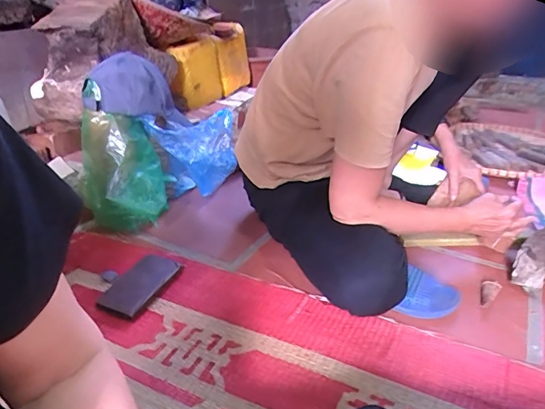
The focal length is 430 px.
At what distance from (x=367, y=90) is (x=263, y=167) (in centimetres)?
29.1

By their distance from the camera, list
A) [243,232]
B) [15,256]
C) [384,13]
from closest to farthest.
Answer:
[15,256]
[384,13]
[243,232]

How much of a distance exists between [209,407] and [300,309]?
0.718ft

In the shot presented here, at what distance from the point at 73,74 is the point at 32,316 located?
0.871 metres

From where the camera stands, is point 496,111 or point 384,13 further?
point 496,111

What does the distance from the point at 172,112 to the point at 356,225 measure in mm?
465

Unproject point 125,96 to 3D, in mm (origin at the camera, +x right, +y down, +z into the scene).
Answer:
(-284, -208, 835)

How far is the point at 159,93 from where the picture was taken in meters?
0.882

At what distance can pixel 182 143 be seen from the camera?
3.026ft

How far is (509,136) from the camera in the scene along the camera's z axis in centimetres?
137.7

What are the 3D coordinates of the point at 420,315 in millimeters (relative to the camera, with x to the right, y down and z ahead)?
(241, 181, 705)

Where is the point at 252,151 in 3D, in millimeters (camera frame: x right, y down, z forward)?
(-39, -106, 859)

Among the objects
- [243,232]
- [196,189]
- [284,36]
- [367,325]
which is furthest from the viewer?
[284,36]

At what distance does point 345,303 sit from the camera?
0.685 m

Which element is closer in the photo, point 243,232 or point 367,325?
point 367,325

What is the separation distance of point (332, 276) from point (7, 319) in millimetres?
539

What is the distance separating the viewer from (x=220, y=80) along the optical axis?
135.1 cm

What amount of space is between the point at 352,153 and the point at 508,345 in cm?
37.3

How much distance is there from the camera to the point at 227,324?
695mm

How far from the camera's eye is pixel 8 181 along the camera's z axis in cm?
23.1

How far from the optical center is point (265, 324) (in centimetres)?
68.9

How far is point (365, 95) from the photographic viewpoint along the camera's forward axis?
632mm
